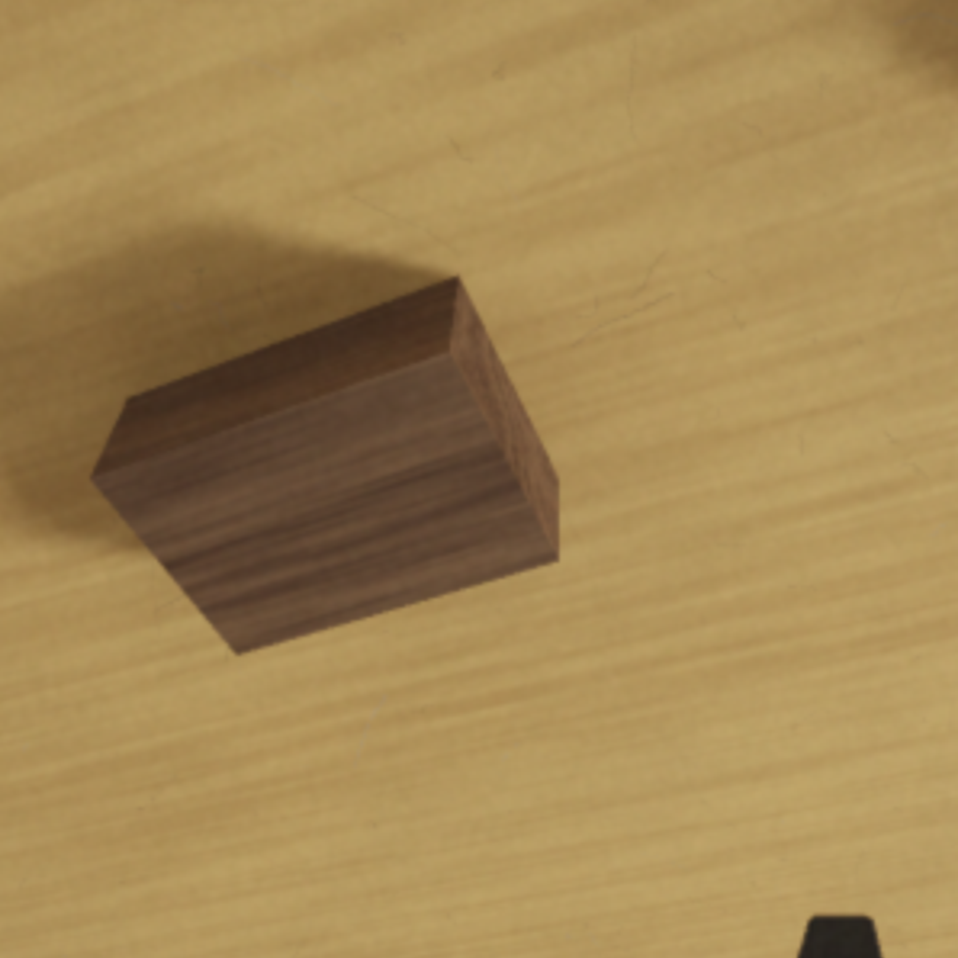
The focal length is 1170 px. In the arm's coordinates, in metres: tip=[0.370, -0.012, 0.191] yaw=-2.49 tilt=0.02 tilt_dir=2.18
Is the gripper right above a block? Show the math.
Block: pixel (339, 474)
Going straight down, the gripper lands at: (418, 247)
Error right in the image ≈ -0.014 m
Error up in the image ≈ -0.032 m
Image right, in the arm's axes = (cos(yaw), sin(yaw)) = (cos(-2.49), sin(-2.49)) = (-0.795, -0.606)
Image up, in the arm's axes = (-sin(yaw), cos(yaw)) = (0.606, -0.795)
Move = error right * image right + error up * image up = -0.014 * (-0.795, -0.606) + (-0.032) * (0.606, -0.795) = (-0.008, 0.034) m
New position = tip + move = (0.370, -0.012) + (-0.008, 0.034) = (0.362, 0.022) m
Distance to move = sqrt((-0.008)^2 + 0.034^2) = 0.035 m
Lined up (within 0.02 m)? 0.035 >= 0.02, so no
